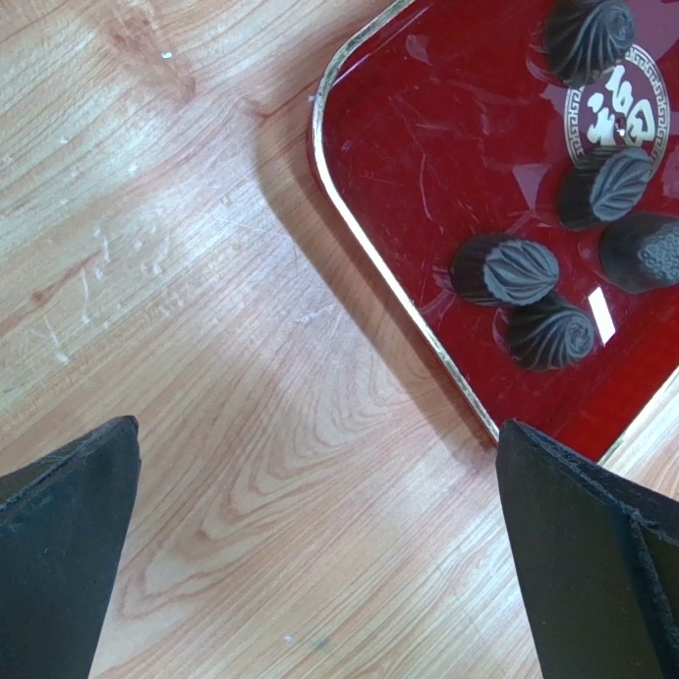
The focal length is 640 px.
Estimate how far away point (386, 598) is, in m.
0.22
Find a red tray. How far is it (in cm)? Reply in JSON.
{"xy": [449, 126], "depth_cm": 20.2}
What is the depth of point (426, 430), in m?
0.22
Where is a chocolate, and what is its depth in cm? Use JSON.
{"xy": [589, 35], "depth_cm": 20.6}
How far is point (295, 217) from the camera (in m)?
0.19
